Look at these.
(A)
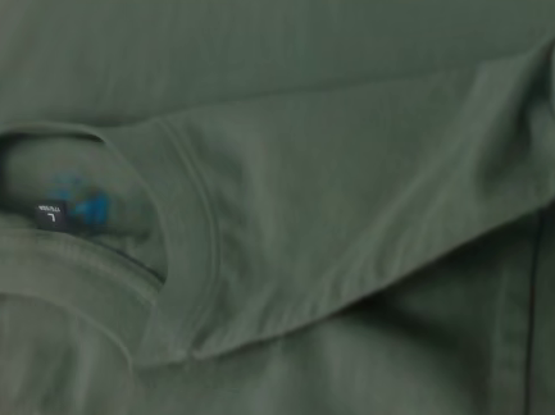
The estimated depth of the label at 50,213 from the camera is 13.3 in.
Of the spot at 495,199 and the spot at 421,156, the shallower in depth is the spot at 495,199.
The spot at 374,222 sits 10.3 in from the camera.
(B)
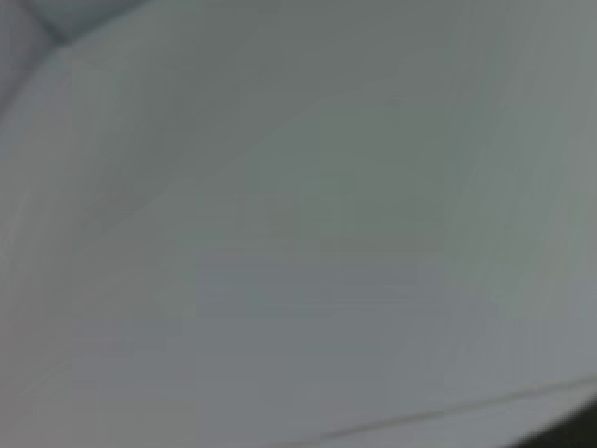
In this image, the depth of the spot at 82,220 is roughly 30.7 in.
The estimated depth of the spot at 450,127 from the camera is 22.3 in.
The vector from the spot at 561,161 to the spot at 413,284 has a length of 3.1 in.
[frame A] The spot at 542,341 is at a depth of 8.0 in.
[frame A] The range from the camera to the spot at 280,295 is 10.8 in.
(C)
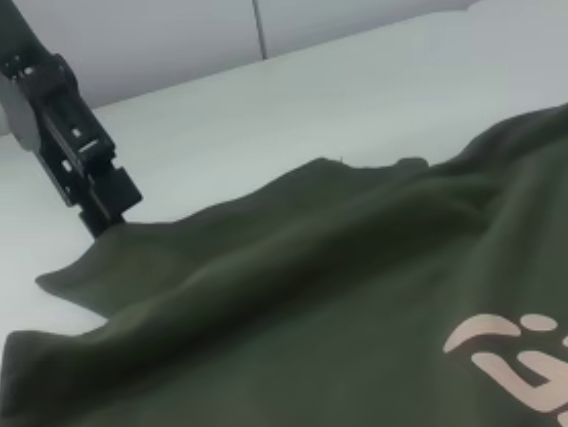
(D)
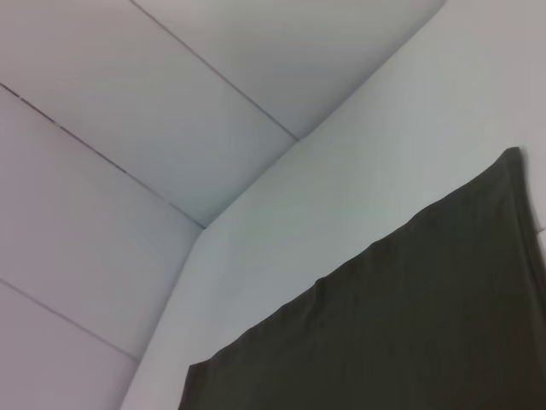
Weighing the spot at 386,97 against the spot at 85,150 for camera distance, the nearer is the spot at 386,97.
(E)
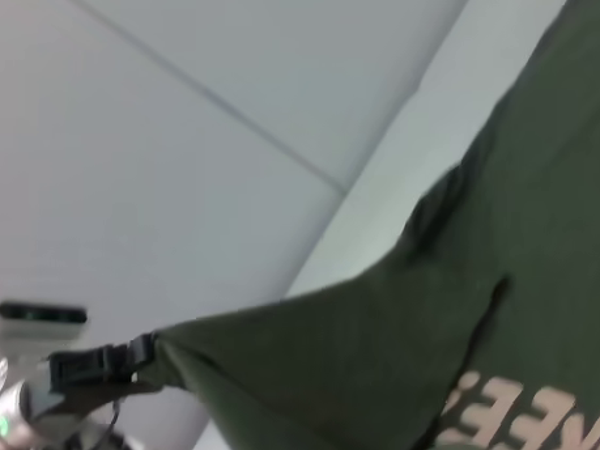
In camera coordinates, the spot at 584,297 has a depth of 18.1 in.
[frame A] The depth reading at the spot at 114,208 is 13.0 in.
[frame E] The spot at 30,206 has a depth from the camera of 35.0 in.
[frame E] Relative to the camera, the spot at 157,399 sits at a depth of 37.0 in.
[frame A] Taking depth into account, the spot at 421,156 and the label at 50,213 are 6.5 in apart.
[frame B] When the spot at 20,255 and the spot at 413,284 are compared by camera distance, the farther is the spot at 20,255.
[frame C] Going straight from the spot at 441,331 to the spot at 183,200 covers 9.7 in.
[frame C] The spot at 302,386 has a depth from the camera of 18.4 in.
